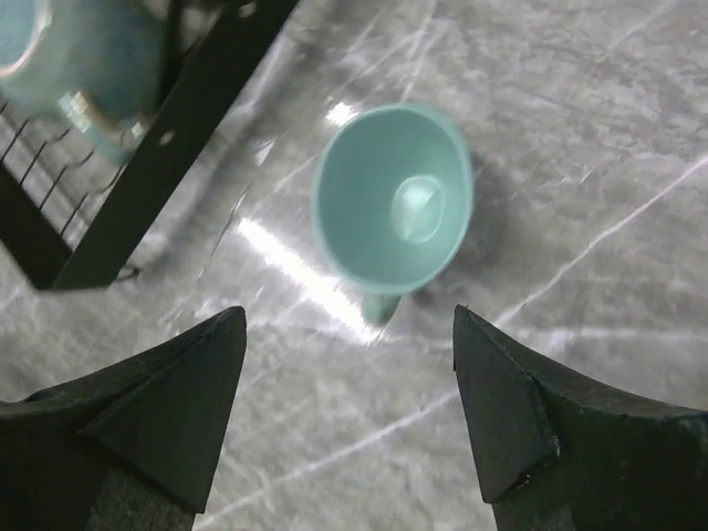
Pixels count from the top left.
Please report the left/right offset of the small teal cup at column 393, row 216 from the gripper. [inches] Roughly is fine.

It's 1 inch right.

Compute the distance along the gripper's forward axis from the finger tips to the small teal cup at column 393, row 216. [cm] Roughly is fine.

That'd be 12 centimeters.

